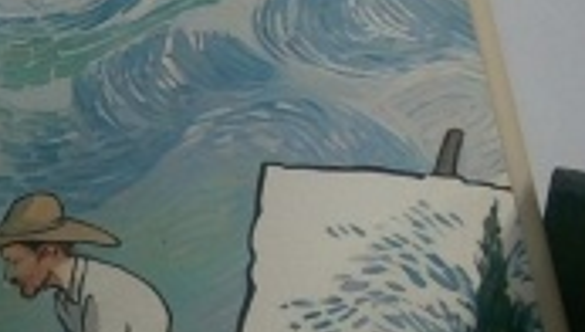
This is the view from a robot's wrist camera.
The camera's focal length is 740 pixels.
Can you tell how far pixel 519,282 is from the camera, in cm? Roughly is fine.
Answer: 8 cm
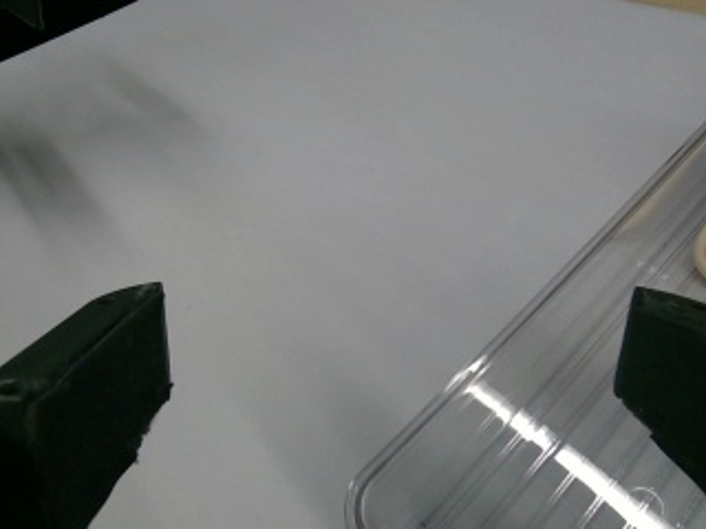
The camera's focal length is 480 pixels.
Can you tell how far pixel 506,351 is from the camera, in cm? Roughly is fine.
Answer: 19 cm
